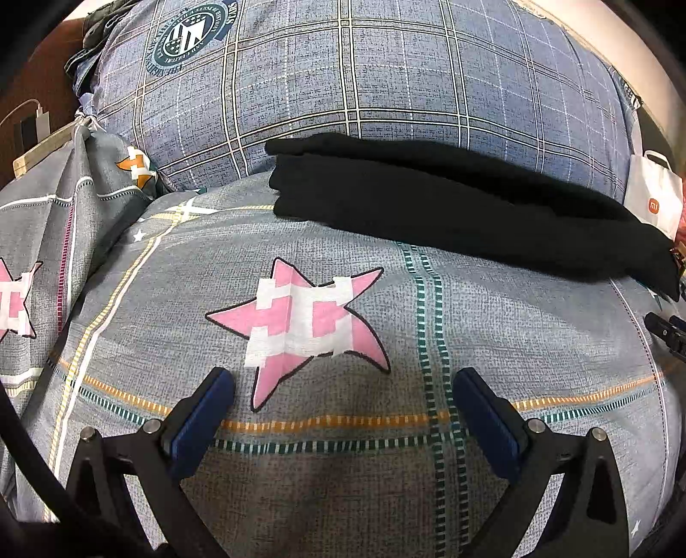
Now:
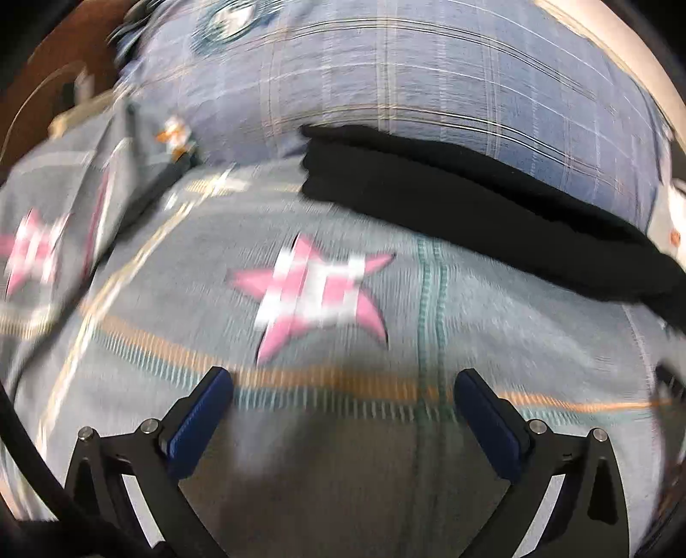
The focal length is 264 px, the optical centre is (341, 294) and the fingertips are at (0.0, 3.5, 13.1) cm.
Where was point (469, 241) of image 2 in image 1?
[457, 244]
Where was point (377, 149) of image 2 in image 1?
[350, 155]
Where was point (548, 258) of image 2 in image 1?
[537, 250]
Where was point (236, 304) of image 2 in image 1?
[222, 344]
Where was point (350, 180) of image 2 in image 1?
[324, 193]
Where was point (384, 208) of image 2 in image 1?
[364, 220]
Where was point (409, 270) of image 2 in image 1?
[400, 284]
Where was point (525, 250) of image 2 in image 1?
[514, 245]
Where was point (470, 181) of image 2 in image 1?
[450, 180]
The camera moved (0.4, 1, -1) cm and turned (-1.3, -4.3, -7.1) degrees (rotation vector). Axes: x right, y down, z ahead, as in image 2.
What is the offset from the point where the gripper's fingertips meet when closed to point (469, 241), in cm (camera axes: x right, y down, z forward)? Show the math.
Same point in image 1: (457, 244)
Lens distortion: too large to triangulate
Depth ≈ 17.8 cm
Right of the camera ≈ 9.6 cm
Down from the camera ≈ -4.0 cm
Offset = (right, down, depth) - fingertips = (9.6, -4.0, 17.8) - (0.0, 3.5, 13.1) = (9.6, -7.5, 4.7) cm
Would closing now pinch that exact spot? no
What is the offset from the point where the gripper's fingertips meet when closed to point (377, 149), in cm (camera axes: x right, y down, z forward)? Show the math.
Same point in image 1: (350, 155)
Lens distortion: too large to triangulate
Depth ≈ 20.4 cm
Right of the camera ≈ 3.1 cm
Down from the camera ≈ -12.7 cm
Offset = (right, down, depth) - fingertips = (3.1, -12.7, 20.4) - (0.0, 3.5, 13.1) = (3.1, -16.2, 7.3) cm
Would closing now pinch that exact spot? no
